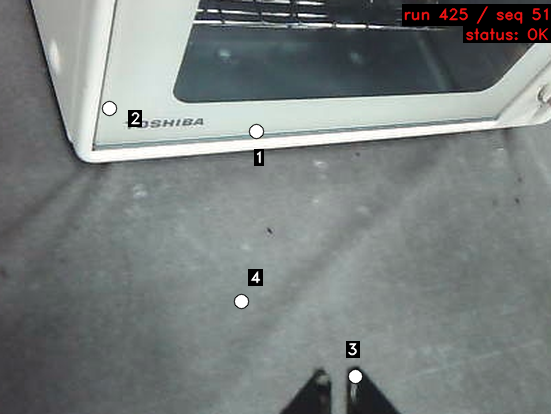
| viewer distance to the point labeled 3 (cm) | 12.2 |
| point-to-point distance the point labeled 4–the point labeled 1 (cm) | 10.2 |
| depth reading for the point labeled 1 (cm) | 37.6 |
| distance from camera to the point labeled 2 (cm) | 31.5 |
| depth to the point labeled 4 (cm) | 35.2 |
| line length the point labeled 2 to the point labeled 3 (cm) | 23.0 |
